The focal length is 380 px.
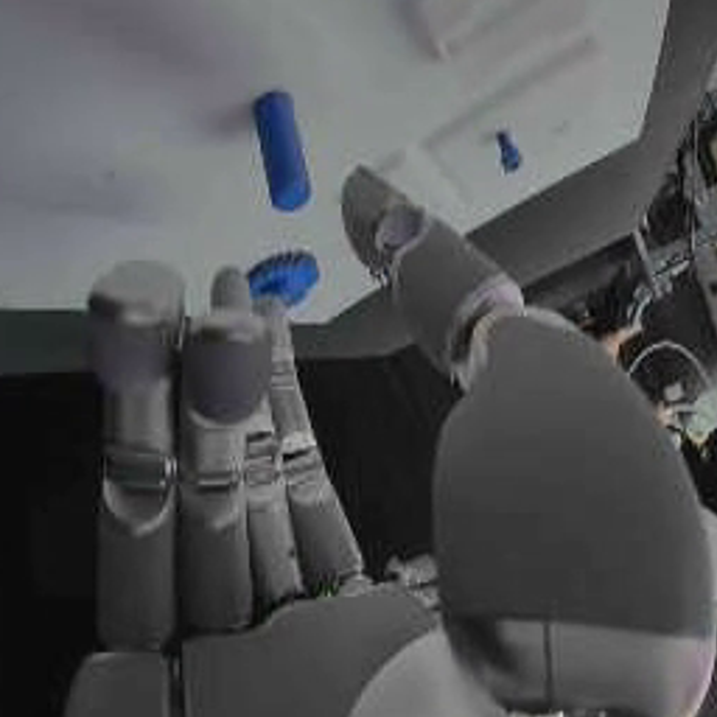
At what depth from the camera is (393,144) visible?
0.688 ft

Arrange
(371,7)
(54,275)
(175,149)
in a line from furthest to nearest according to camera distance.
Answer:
(54,275) → (175,149) → (371,7)

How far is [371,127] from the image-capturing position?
19.4cm

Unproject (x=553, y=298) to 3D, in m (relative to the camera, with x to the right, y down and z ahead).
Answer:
(0.798, -0.201, 1.407)

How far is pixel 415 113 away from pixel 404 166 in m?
0.041

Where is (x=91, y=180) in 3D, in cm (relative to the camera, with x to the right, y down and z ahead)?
(-13.4, -7.1, 15.2)

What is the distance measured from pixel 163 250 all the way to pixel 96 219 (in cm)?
5.1

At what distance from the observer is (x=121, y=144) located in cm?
14.5

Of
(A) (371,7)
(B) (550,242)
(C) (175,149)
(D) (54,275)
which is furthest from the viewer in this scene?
(B) (550,242)

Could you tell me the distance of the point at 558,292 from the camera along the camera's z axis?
4.617ft

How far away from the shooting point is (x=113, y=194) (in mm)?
166

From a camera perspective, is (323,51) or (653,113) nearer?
(323,51)

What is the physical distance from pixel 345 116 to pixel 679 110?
0.312 meters

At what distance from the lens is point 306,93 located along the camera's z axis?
0.532 feet

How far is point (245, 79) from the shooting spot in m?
0.144

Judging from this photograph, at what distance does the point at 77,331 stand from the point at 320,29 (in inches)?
11.06

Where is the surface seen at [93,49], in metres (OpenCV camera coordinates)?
(-0.099, -0.092, 0.102)

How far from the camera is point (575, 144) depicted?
25.5 centimetres

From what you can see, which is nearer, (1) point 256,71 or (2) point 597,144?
(1) point 256,71

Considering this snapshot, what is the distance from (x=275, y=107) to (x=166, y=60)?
1.90 inches

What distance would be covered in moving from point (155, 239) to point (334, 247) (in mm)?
145

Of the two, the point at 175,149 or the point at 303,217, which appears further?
the point at 303,217

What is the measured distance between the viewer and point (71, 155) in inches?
5.34
